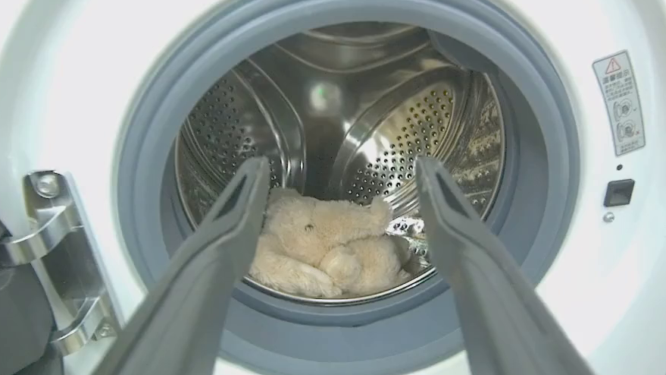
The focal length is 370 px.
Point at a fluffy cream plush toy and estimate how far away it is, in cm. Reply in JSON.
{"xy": [326, 256], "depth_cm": 44.8}
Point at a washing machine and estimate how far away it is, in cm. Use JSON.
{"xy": [135, 33], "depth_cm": 21.8}
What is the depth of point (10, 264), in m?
0.216
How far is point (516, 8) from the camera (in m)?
0.236
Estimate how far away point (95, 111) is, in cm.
23.1
